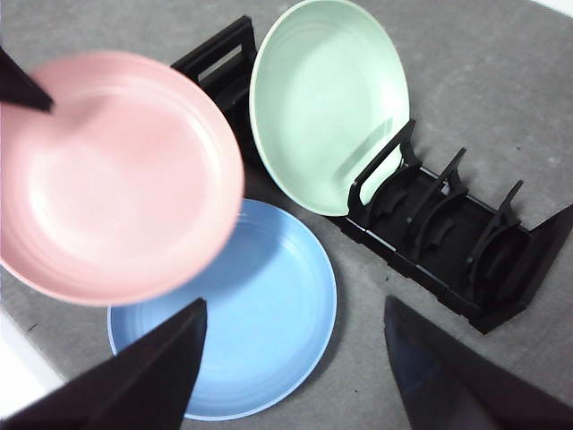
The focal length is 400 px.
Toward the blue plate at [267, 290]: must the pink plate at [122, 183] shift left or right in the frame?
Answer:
right
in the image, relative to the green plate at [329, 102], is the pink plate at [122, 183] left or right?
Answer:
left
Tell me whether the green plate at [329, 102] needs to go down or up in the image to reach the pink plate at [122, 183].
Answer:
down
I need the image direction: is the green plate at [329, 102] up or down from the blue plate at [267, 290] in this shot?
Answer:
up
